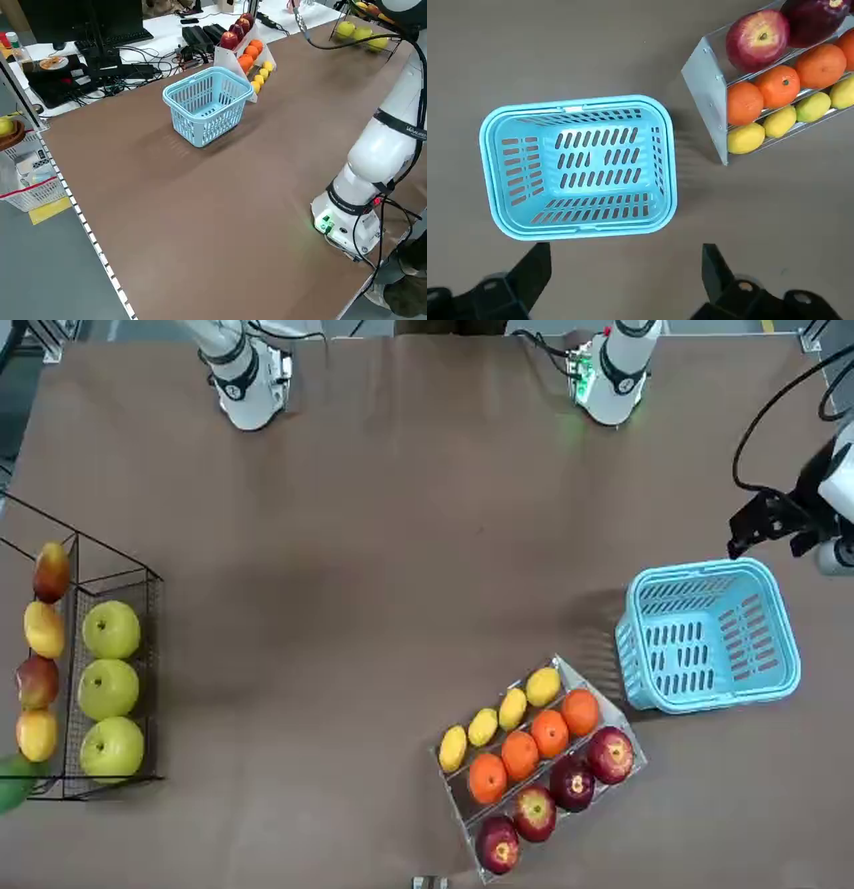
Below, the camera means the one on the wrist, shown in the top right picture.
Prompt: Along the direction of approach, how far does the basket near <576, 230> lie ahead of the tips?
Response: 28.3 centimetres

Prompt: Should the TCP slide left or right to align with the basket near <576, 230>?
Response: left

